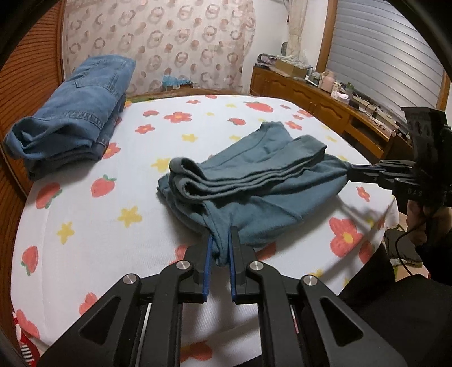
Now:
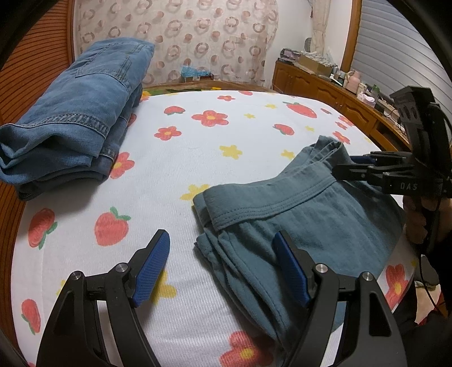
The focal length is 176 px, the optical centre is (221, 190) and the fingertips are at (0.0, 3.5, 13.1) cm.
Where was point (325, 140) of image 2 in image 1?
[267, 124]
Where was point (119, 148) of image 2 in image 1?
[109, 140]
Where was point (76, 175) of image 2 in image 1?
[79, 155]
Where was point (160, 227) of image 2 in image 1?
[136, 183]
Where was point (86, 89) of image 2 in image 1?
[88, 96]
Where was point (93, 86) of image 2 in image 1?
[92, 94]
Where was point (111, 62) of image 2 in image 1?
[102, 76]
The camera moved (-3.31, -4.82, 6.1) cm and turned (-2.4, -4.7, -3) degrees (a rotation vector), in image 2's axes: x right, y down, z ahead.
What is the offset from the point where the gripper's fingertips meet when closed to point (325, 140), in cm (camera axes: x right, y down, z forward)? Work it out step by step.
Same point in image 1: (267, 124)
Lens distortion: too large to triangulate
Depth ≈ 19.2 cm
Right of the camera ≈ 13.5 cm
Down from the camera ≈ -6.5 cm
Offset = (right, down, depth) - fingertips = (13.5, -6.5, 19.2) - (0.0, 3.5, 13.1) = (13.5, -10.0, 6.1) cm
Between the fingers? no
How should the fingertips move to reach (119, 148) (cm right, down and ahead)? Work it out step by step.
Same point in image 1: (109, 140)
Lens distortion: too large to triangulate
Depth ≈ 17.4 cm
Right of the camera ≈ -11.7 cm
Down from the camera ≈ -4.8 cm
Offset = (right, down, depth) - fingertips = (-11.7, -4.8, 17.4) - (0.0, 3.5, 13.1) = (-11.7, -8.3, 4.3) cm
Between the fingers? no
